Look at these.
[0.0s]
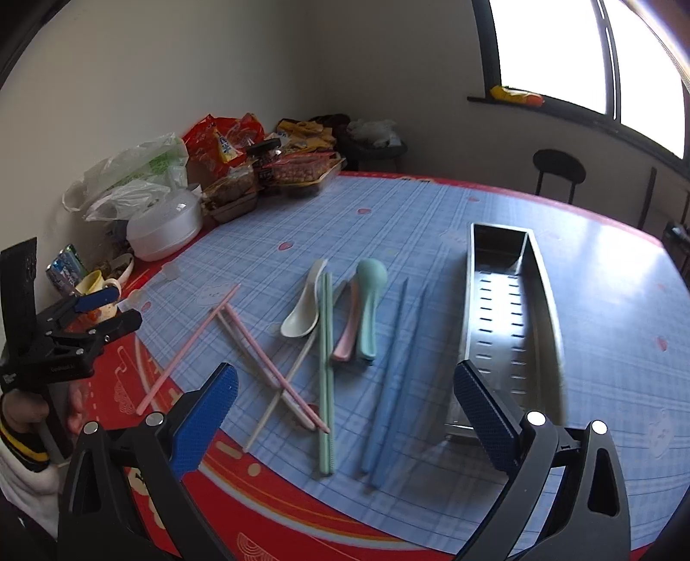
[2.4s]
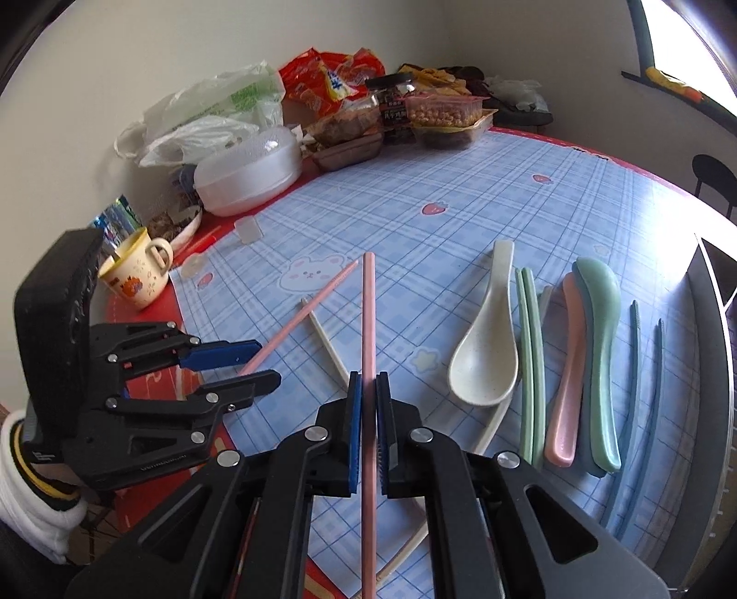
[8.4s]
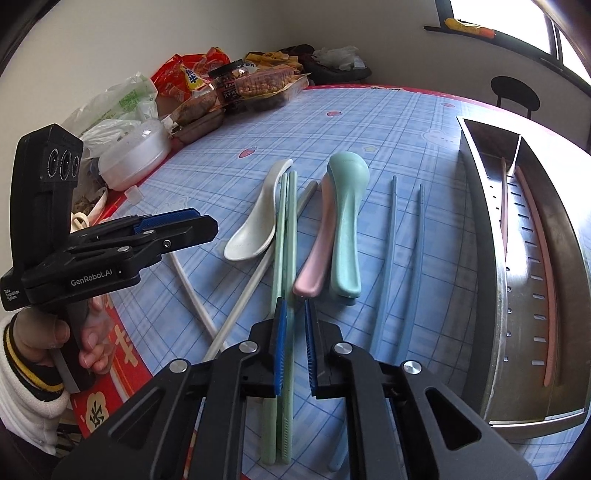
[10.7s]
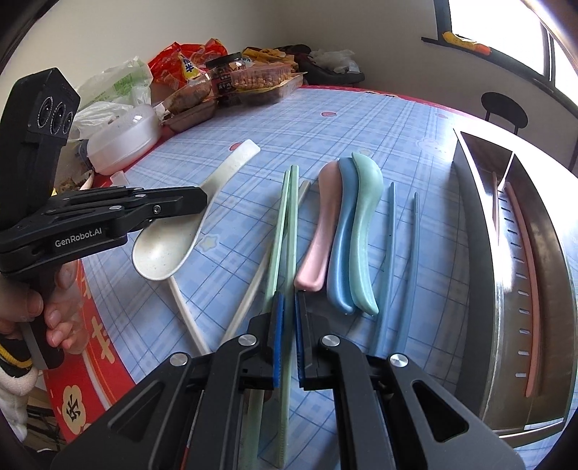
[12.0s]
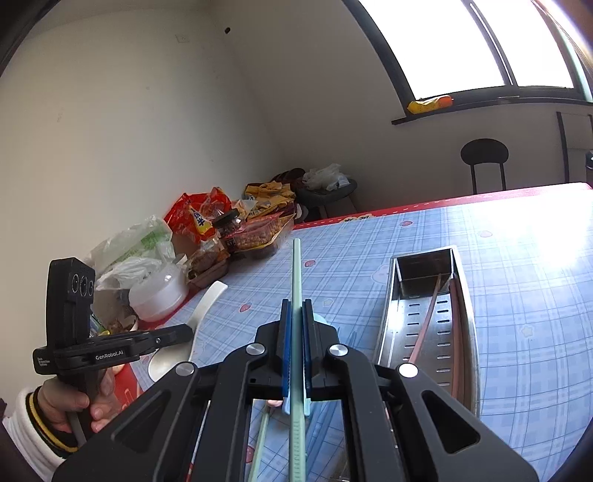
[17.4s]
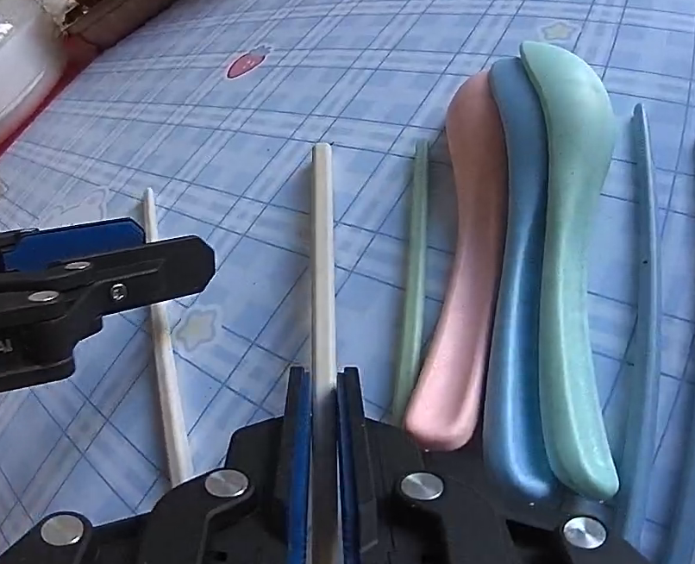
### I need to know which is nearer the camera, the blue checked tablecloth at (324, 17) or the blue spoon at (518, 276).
The blue spoon.

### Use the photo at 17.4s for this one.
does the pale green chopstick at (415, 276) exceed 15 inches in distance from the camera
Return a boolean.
False

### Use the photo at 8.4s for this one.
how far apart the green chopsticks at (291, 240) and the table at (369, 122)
9.4 inches.

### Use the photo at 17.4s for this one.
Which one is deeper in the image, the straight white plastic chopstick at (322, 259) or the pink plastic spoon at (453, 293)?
The straight white plastic chopstick.

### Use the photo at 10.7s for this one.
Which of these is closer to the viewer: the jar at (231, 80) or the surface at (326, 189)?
The surface at (326, 189).

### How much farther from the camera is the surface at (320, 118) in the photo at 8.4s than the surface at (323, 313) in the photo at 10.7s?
8.0 inches.

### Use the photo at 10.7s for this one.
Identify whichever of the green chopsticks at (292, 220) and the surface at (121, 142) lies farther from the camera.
The surface at (121, 142).

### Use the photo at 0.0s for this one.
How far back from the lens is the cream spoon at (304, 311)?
11.4 inches.

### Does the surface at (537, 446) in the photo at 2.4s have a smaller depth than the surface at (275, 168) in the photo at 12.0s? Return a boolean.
True

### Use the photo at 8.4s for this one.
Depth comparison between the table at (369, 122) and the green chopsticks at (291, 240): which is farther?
The table.

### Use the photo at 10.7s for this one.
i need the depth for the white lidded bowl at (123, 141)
12.9 inches.

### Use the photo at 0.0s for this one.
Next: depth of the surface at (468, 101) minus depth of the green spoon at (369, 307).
24.2 inches.

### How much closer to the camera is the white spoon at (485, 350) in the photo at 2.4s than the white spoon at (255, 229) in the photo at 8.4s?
1.3 inches.

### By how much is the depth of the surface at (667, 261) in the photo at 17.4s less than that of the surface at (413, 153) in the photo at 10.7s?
3.6 inches.

